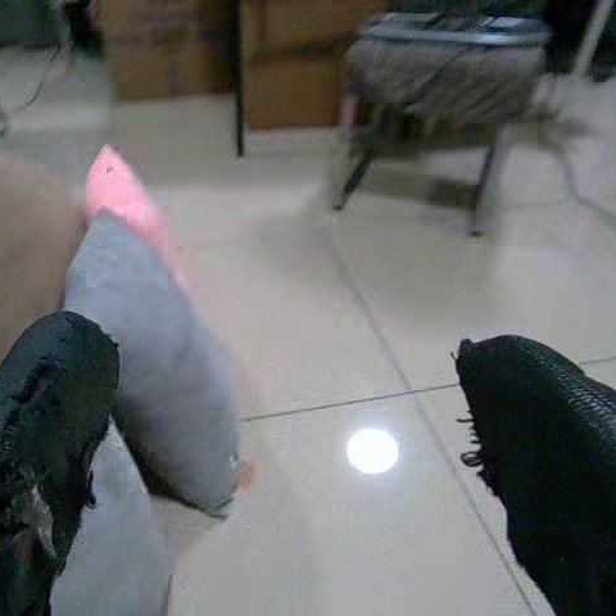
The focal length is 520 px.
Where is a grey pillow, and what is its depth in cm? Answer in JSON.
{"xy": [175, 413], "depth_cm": 60.5}
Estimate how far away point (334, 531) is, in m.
0.742
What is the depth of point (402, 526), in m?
0.745
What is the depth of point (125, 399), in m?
0.552
